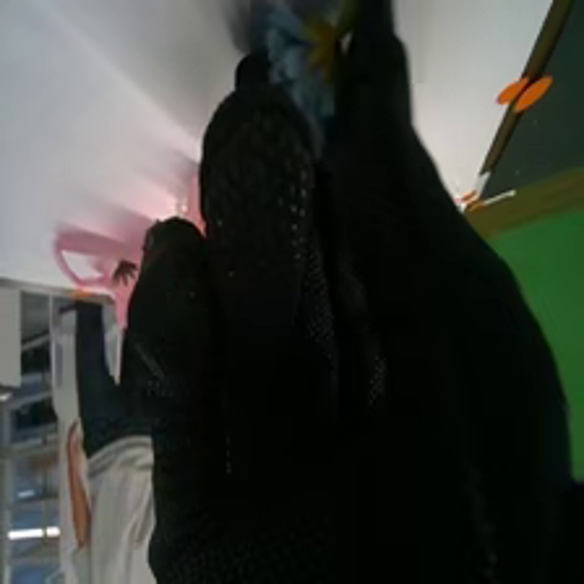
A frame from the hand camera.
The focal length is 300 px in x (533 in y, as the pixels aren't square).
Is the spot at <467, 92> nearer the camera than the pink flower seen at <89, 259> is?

Yes.

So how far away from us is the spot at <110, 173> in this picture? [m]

0.137

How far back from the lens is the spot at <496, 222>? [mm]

323

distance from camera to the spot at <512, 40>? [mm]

119

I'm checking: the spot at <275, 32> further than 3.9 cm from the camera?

Yes.

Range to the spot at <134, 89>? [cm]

10.5

